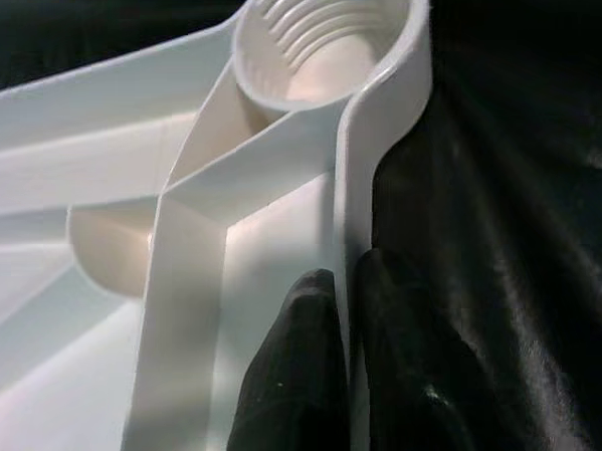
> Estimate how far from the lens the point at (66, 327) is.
0.164 m
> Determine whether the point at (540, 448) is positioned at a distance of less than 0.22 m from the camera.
Yes
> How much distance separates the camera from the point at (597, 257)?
0.095 m
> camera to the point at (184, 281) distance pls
0.135 m
